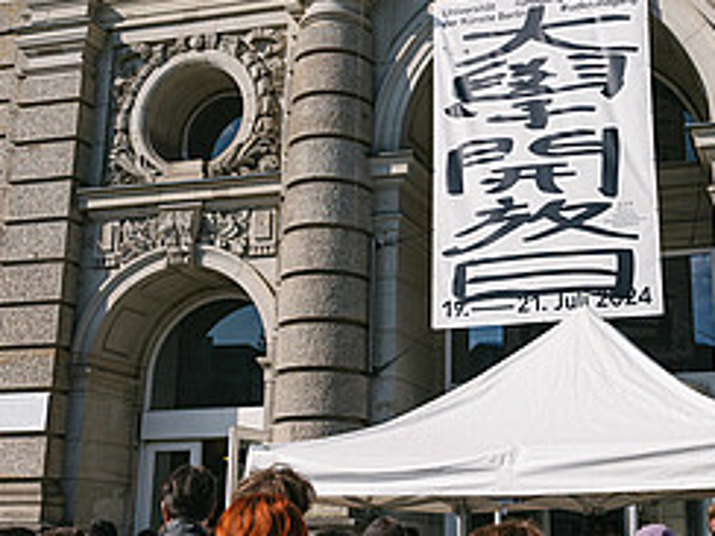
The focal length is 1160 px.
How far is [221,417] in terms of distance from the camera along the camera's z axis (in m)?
15.0

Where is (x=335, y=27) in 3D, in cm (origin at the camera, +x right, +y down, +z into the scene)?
(-24, -281, 1364)

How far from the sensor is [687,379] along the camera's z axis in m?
13.0

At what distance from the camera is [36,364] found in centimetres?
1461

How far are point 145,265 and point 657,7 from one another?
6891 mm

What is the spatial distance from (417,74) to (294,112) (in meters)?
1.50

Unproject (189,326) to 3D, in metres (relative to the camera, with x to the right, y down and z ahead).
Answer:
(-2.14, 0.75, 15.61)

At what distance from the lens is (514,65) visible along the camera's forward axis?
12737mm

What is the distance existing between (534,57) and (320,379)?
4.22 meters

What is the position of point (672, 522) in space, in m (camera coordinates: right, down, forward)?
(3.35, 2.72, 12.19)

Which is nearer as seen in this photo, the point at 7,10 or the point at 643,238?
the point at 643,238

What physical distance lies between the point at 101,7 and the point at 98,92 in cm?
115

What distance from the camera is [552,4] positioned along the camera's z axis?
500 inches

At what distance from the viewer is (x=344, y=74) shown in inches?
533

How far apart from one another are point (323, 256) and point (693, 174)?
4593 mm

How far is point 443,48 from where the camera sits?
13186 millimetres

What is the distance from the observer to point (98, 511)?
14.7 m

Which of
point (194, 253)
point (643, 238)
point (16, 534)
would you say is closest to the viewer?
point (16, 534)

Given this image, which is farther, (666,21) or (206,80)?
(206,80)

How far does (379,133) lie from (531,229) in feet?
8.12

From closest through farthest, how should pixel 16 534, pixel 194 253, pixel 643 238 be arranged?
1. pixel 16 534
2. pixel 643 238
3. pixel 194 253

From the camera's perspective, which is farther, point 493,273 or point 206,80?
point 206,80

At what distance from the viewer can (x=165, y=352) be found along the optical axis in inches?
617
